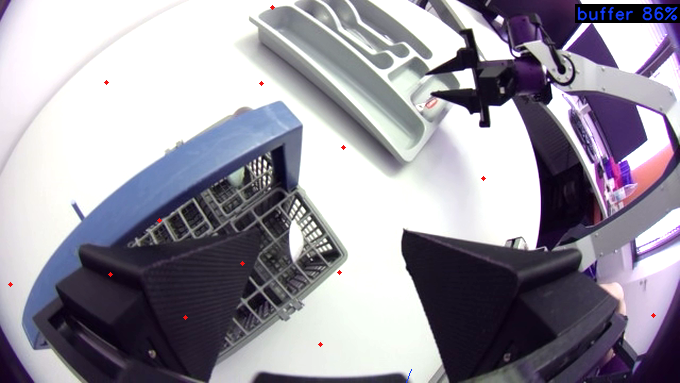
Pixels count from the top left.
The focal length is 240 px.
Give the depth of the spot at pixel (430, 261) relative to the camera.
about 3.1 inches
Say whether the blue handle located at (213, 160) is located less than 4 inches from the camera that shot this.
yep
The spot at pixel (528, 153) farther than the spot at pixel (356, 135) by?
about 5.2 inches
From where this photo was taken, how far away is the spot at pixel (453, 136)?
about 16.2 inches
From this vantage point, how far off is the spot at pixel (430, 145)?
about 15.2 inches
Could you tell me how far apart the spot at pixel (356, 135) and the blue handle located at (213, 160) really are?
about 11.6 inches
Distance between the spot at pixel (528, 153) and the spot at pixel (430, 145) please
about 14.8 inches
